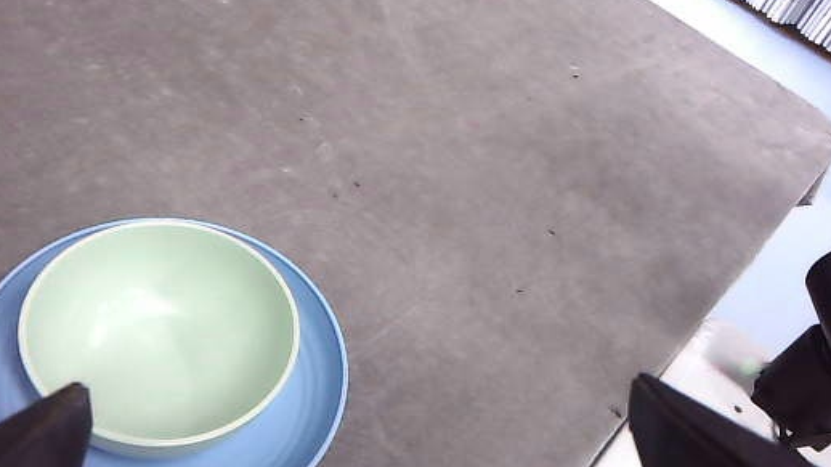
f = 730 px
Prompt: Which way does the bowl located at (164, 315) need to move, left or right, to be horizontally centred in the photo?
Response: right

Prompt: If we drive the gripper forward 5.9 inches, do the fingertips stop short of the point where they'd be even with the bowl located at (164, 315)?
Response: Yep.

